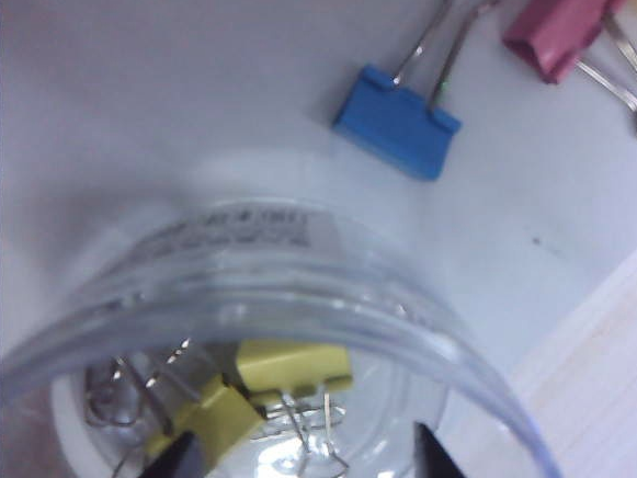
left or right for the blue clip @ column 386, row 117 Right
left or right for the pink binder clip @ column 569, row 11 Right
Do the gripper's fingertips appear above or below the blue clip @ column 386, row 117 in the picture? Below
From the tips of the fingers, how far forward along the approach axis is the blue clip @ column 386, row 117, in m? 0.044 metres
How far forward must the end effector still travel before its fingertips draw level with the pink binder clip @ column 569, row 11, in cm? 5.2 centimetres
